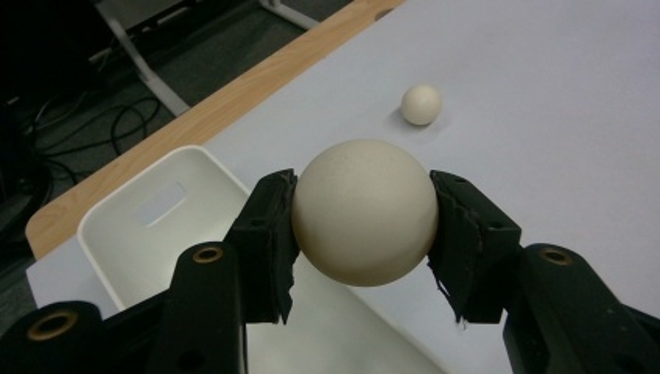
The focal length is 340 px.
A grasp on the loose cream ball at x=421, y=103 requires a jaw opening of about 0.039 metres.
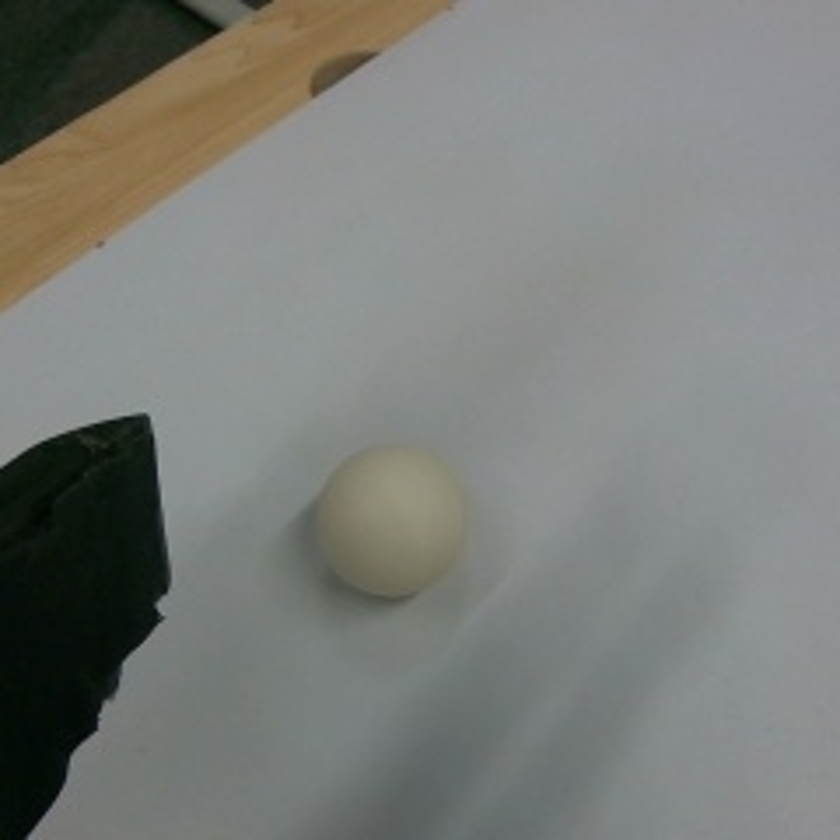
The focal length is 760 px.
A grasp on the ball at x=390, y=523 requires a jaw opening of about 0.040 metres.
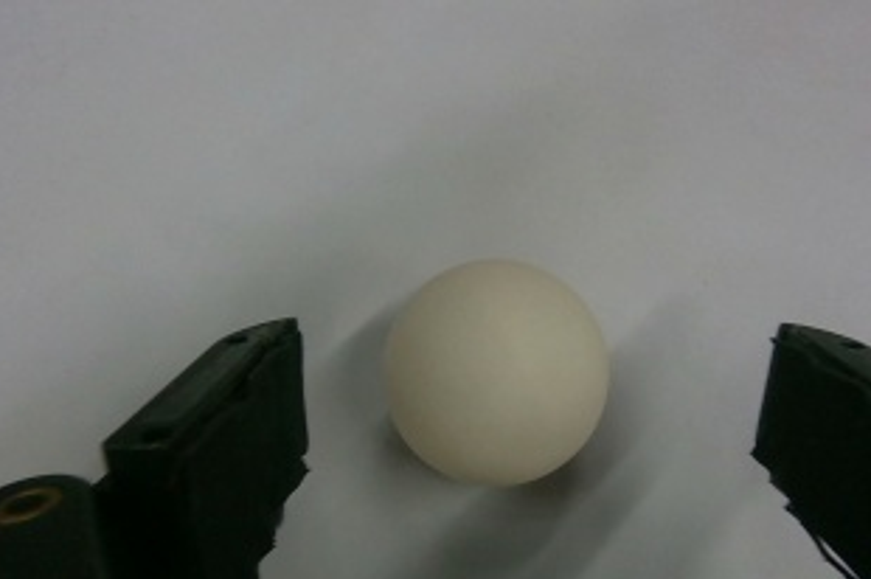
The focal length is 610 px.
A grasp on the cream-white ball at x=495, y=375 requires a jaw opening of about 0.038 metres.
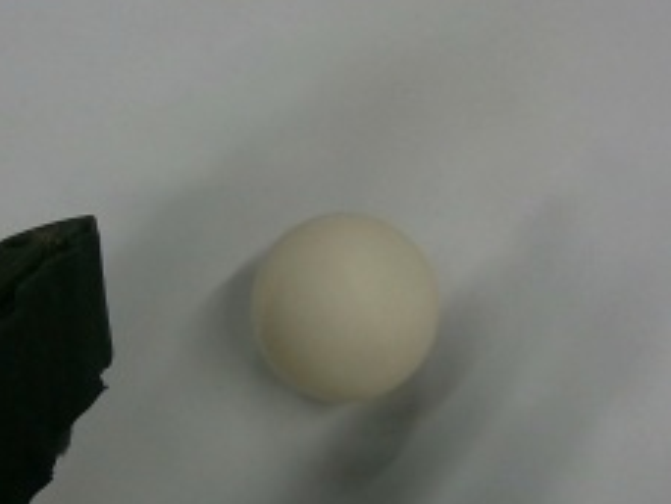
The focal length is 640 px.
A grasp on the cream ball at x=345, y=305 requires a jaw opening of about 0.038 metres.
